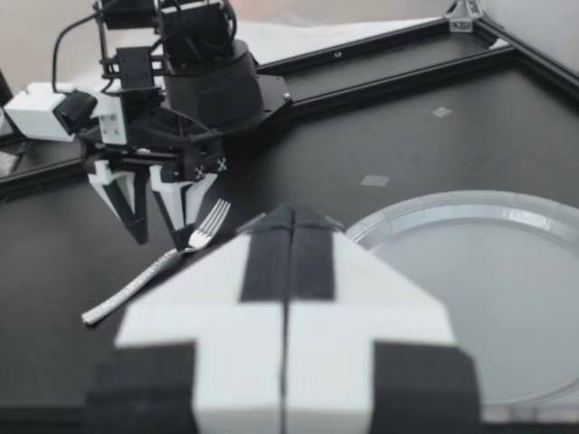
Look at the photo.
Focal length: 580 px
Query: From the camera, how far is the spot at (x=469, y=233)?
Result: 532 mm.
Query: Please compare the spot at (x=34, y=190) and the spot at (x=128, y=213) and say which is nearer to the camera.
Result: The spot at (x=128, y=213).
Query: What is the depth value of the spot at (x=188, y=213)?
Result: 549 mm.
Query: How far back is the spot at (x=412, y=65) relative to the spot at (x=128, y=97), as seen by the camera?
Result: 410 mm.
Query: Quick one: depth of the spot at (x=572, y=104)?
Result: 695 mm.
